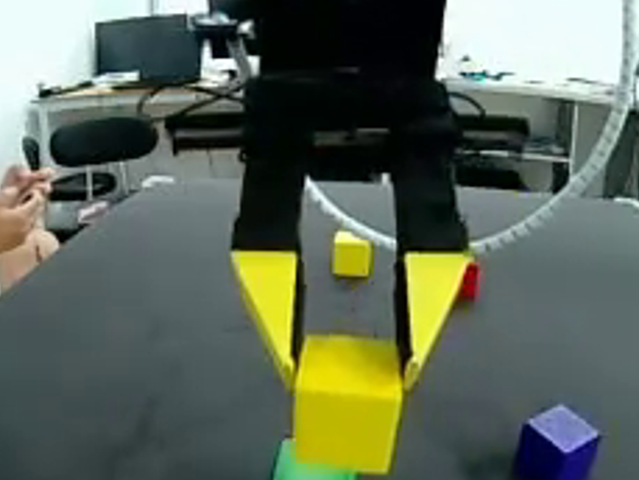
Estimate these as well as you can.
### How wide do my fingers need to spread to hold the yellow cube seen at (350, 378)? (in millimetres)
I'd say 31mm.

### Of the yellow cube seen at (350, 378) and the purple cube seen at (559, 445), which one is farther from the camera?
That would be the purple cube.

